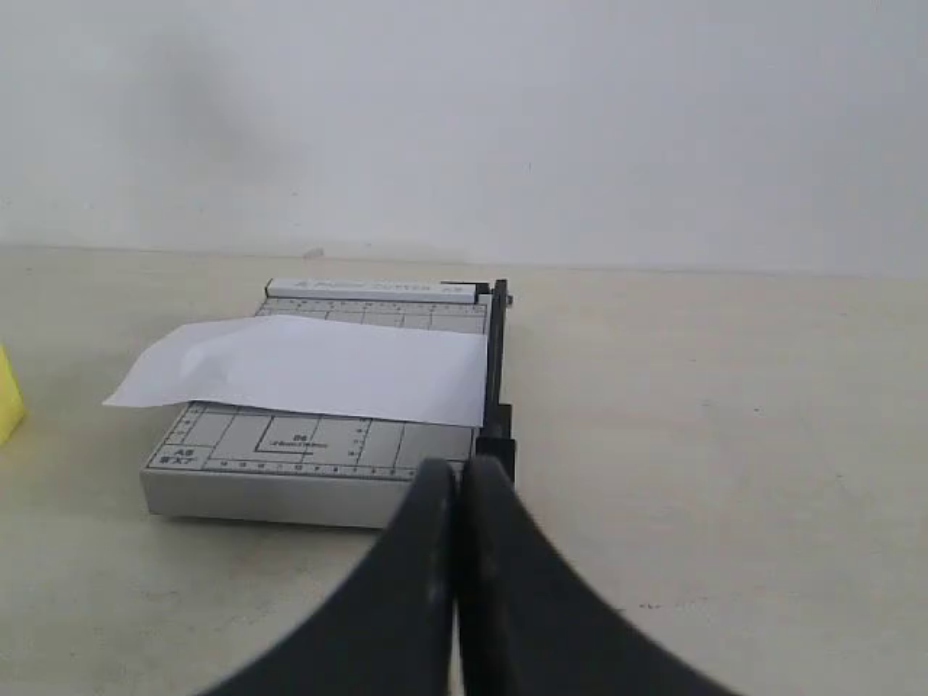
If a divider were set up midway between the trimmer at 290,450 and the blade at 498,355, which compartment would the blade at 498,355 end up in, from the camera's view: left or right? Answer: right
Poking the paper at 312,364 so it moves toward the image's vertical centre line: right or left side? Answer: left
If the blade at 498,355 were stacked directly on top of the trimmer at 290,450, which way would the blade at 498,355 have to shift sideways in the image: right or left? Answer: left
